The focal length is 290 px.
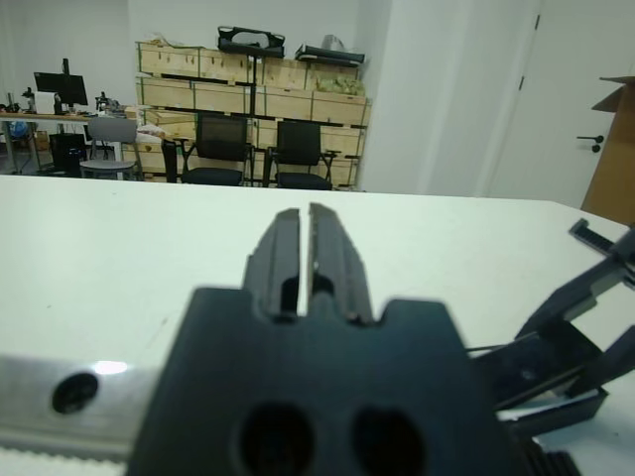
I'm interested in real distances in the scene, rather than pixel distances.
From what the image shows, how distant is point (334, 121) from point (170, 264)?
9.140ft

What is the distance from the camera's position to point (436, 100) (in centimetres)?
259.9

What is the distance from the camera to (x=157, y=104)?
8.901 ft

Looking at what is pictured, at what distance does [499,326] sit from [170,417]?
296mm

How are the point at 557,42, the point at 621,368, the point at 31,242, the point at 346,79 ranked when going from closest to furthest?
the point at 621,368
the point at 31,242
the point at 557,42
the point at 346,79

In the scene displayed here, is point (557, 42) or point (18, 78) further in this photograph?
point (18, 78)

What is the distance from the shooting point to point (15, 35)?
10.610 ft

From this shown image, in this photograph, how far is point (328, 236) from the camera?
0.301 feet

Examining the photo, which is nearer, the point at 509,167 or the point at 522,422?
the point at 522,422

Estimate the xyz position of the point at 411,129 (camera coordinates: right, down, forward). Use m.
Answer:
(1.033, -1.024, 2.721)

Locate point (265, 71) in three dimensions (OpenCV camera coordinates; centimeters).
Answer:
(-32.5, -157.5, 274.6)

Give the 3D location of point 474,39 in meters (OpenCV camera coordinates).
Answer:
(1.429, -1.642, 2.367)

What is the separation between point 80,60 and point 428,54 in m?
3.803

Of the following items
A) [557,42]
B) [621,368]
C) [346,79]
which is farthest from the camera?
[346,79]

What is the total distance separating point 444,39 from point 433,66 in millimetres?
215

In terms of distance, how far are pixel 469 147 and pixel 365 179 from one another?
961 mm

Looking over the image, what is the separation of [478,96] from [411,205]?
253.7cm

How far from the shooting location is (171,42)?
8.888ft

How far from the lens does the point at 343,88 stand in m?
2.764

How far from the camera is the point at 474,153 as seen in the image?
8.811 feet

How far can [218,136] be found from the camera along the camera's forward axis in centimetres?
253.0

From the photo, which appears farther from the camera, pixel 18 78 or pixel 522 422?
pixel 18 78

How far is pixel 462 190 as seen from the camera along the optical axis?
2.788 meters
